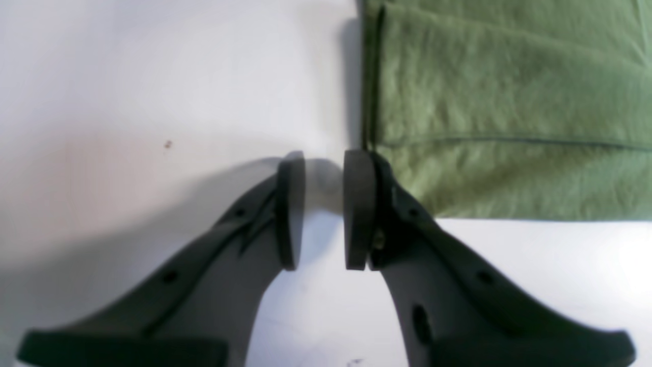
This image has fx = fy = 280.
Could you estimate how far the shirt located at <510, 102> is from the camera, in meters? 0.132 meters
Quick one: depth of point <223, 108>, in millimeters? 116 millimeters
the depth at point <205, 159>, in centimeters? 11.5 centimeters
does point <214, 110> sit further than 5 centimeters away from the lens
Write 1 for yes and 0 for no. 1
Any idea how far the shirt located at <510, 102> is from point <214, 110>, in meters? 0.136 meters
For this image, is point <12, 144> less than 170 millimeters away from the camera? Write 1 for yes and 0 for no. 1
